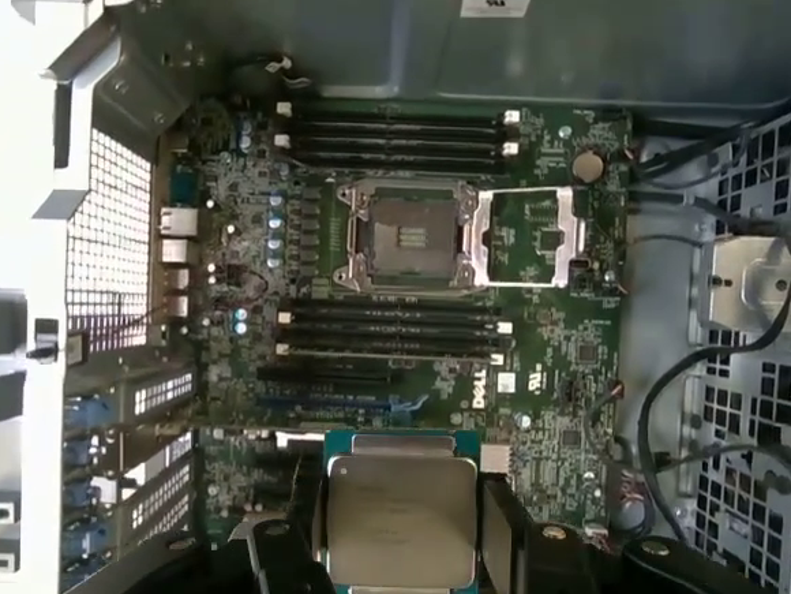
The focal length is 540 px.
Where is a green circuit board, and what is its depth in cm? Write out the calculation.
Location: (353, 313)
Edges: (199, 303), (618, 317)
Size in pixels = √((618 − 199)² + (317 − 303)²) = 419 px
Actual size ≈ 28.4 cm
Distance = focal length × actual size / size in pixels = 540 × 28.4 / 419 = 36.6 cm
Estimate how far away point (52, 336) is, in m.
0.221
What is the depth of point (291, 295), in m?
0.366
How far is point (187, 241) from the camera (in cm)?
33.9
